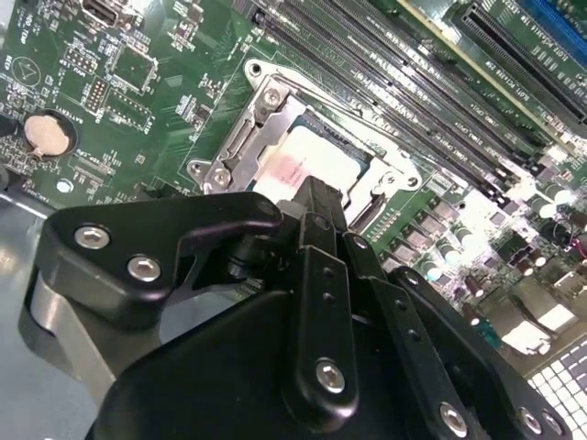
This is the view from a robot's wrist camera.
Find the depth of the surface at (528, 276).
0.213 m.
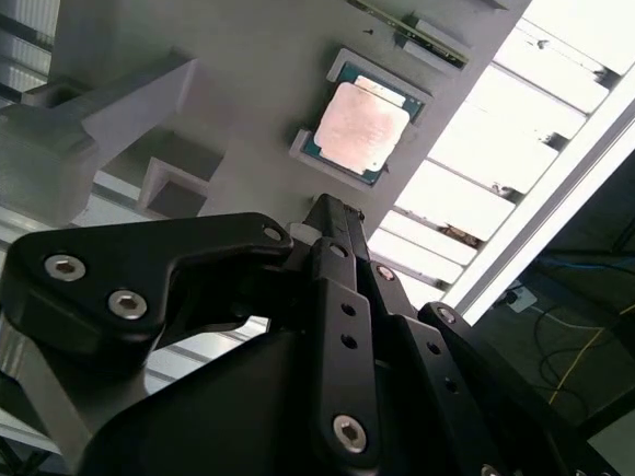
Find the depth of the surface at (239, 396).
0.071 m.
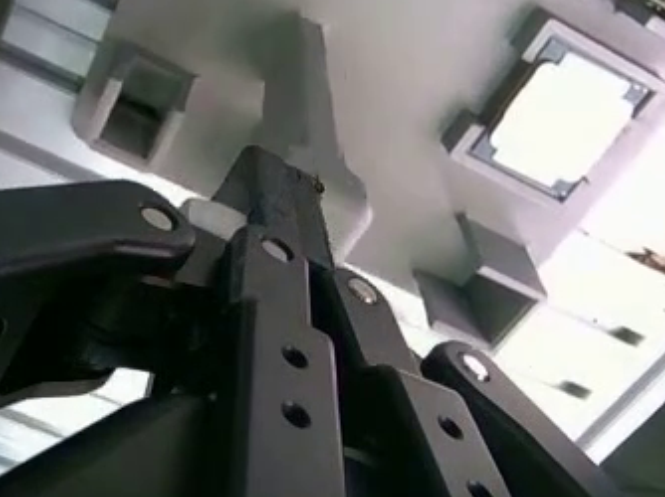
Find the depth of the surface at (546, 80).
0.311 m.
